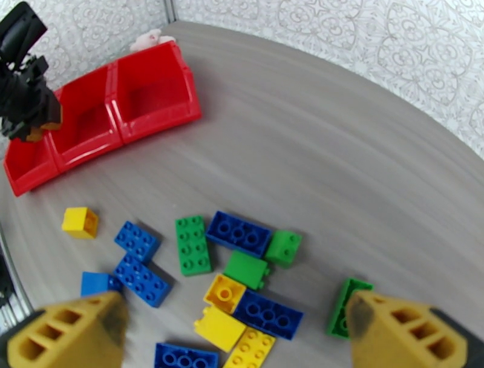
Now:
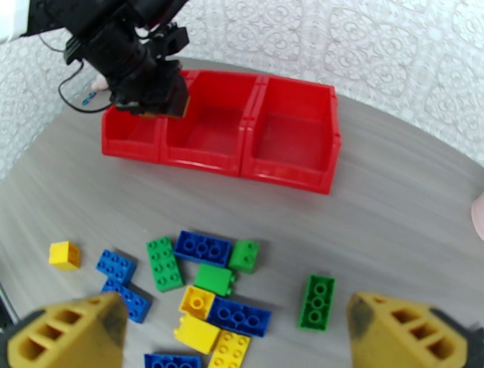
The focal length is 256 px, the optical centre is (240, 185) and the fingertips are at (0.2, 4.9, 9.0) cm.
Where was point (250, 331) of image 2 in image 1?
[278, 332]
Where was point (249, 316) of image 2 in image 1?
[279, 316]
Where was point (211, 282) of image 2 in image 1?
[243, 273]
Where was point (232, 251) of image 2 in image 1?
[270, 241]
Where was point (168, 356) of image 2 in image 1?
[183, 348]
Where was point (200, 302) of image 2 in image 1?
[228, 293]
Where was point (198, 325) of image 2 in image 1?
[222, 319]
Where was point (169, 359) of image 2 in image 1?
[183, 351]
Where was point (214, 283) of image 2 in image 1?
[246, 274]
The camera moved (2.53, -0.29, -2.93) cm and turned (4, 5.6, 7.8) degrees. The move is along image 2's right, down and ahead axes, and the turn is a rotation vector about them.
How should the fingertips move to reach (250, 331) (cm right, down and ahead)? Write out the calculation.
Same point in image 1: (278, 332)
Lens distortion: too large to triangulate
Depth by eye ≈ 23.4 cm
Right of the camera ≈ 1.0 cm
Down from the camera ≈ 15.3 cm
From the fingertips = (right, down, depth) - fingertips = (1.0, 15.3, 23.4) - (0.2, 4.9, 9.0) = (0.8, 10.4, 14.4) cm
Between the fingers? no
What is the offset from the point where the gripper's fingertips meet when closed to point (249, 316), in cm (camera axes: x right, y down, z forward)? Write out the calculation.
Same point in image 1: (279, 316)
Lens distortion: too large to triangulate
Depth by eye ≈ 24.0 cm
Right of the camera ≈ 0.9 cm
Down from the camera ≈ 13.8 cm
From the fingertips = (right, down, depth) - fingertips = (0.9, 13.8, 24.0) - (0.2, 4.9, 9.0) = (0.7, 8.9, 15.0) cm
Between the fingers? no
